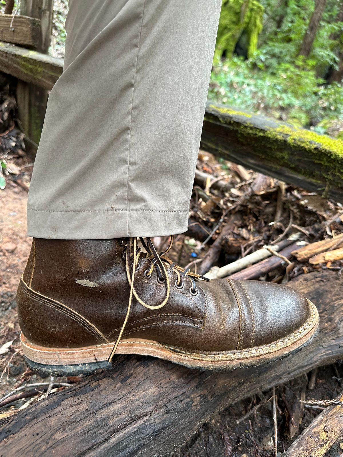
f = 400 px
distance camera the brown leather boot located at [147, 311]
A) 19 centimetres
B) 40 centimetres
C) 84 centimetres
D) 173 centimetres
B) 40 centimetres
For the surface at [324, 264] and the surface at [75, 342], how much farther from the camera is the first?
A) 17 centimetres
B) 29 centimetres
A) 17 centimetres
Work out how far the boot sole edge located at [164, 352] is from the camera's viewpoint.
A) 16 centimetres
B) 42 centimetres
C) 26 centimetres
B) 42 centimetres
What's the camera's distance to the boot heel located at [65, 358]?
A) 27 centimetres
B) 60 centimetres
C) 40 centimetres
C) 40 centimetres
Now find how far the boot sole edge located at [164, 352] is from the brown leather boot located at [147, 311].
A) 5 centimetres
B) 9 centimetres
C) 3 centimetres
A) 5 centimetres
